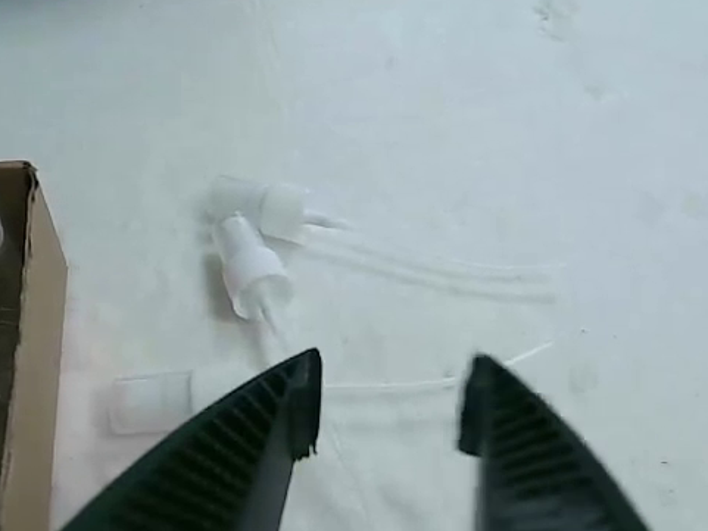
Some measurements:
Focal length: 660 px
The z-distance from the camera to the spot at (377, 347) is 244 mm.
The z-distance from the camera to the spot at (190, 94) is 334 mm.
The z-distance from the camera to the spot at (230, 83) is 344 mm.
The z-distance from the camera to the spot at (127, 271) is 257 mm.
The z-distance from the camera to the spot at (614, 106) is 362 mm.
The z-distance from the camera to the spot at (155, 493) is 94 mm.
The spot at (489, 268) appears at a camera distance of 275 mm.
